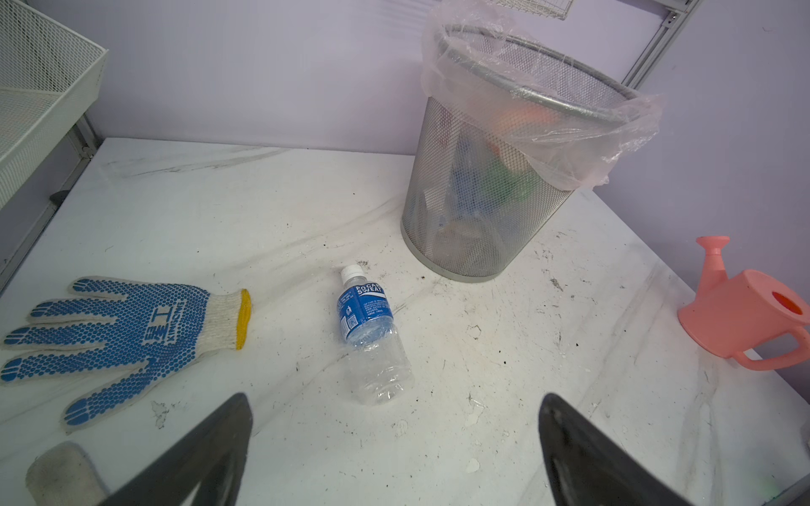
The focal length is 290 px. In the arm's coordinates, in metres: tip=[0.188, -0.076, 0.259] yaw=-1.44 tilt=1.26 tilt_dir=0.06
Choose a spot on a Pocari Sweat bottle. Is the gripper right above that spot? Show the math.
Pocari Sweat bottle: pixel (372, 333)
Spot straight below the gripper: (336, 504)
Error right in the picture ≈ 0.016 m
Error up in the picture ≈ 0.132 m
Picture right, in the arm's axes = (cos(yaw), sin(yaw)) = (cos(-1.44), sin(-1.44)) = (0.130, -0.991)
Picture up, in the arm's axes = (-sin(yaw), cos(yaw)) = (0.991, 0.130)
Move = error right · picture right + error up · picture up = 0.016 · (0.130, -0.991) + 0.132 · (0.991, 0.130) = (0.133, 0.001) m
Target = tip + move = (0.188, -0.076) + (0.133, 0.001) = (0.321, -0.075) m
Length of the move = √(0.133² + 0.001²) = 0.133 m
Lined up (within 0.02 m)? 0.133 ≥ 0.02, so no
